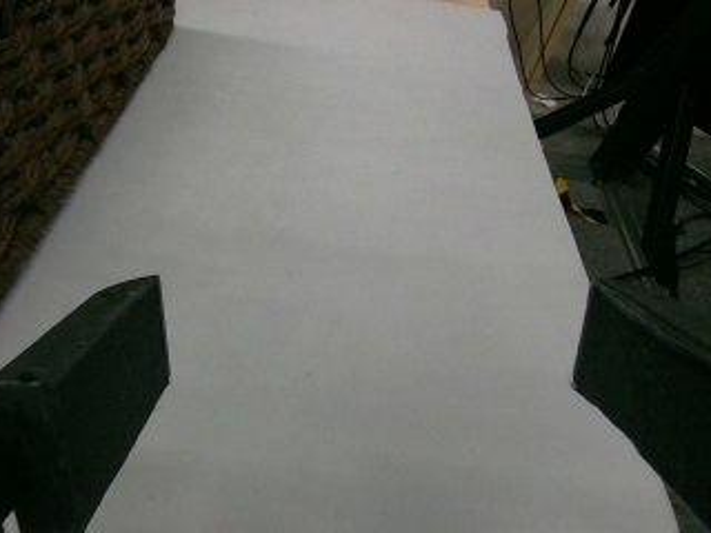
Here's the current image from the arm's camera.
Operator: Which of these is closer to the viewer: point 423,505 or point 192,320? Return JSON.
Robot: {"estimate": "point 423,505"}
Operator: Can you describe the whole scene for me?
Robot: A plain, pale surface fills most of the view, with a dark gripper jaw on each side. A brown woven item sits at the upper left. On the right, beyond the surface, there are dark frame parts and loose cables above a grey floor.
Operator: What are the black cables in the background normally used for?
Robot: Carrying power or data
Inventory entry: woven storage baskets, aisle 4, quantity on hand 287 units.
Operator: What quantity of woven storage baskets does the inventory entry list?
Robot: The entry lists 287 units on hand.
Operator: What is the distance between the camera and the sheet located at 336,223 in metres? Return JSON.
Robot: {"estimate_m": 0.204}
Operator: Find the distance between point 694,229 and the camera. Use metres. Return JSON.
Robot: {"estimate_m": 1.353}
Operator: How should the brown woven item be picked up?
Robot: Grip it gently by a firm edge so the weave isn't pulled or bent.
